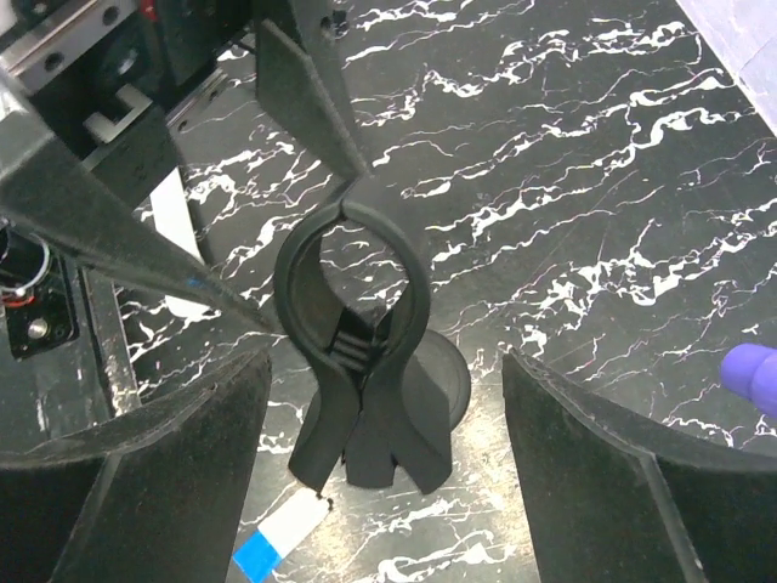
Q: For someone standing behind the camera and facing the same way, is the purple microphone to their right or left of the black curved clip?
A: Right.
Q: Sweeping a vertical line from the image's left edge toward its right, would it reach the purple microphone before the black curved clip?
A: No.
